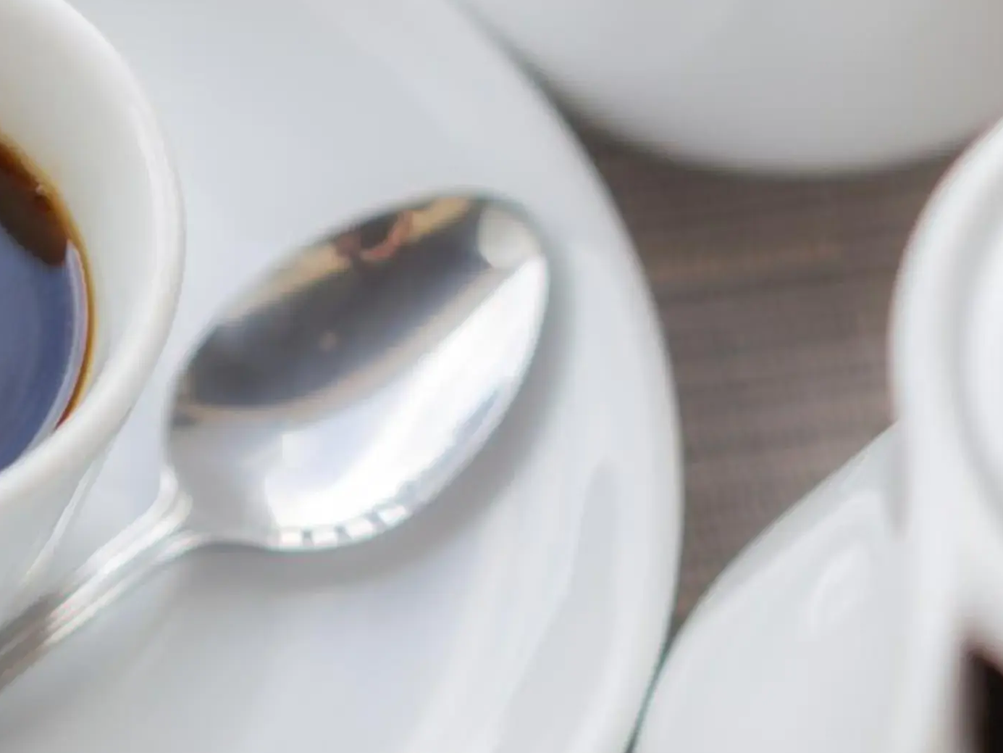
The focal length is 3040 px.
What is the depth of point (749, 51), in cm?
26.6
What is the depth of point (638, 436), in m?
0.276
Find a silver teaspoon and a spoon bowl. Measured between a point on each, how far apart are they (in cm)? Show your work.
Silver teaspoon: at (242, 475), depth ~ 27.9 cm
Spoon bowl: at (357, 377), depth ~ 28.4 cm
Difference across the image ~ 1.4 cm
Depth difference = 28.4 - 27.9 = 0.5 cm
Total distance = sqrt(difference across the image**2 + depth difference**2) = sqrt(1.4**2 + 0.5**2) = 1.5 cm
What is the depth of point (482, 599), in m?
0.277
